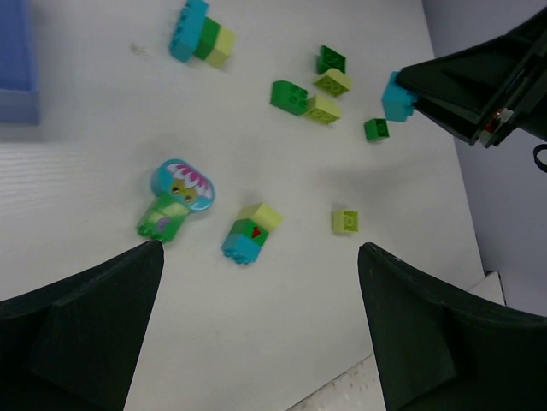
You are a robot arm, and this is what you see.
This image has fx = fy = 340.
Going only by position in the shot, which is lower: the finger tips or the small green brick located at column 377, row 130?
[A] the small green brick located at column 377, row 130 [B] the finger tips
B
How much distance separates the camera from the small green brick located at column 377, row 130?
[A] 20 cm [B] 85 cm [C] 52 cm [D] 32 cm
C
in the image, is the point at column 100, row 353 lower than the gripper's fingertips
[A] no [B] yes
B
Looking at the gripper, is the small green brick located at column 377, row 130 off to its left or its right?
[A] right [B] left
A
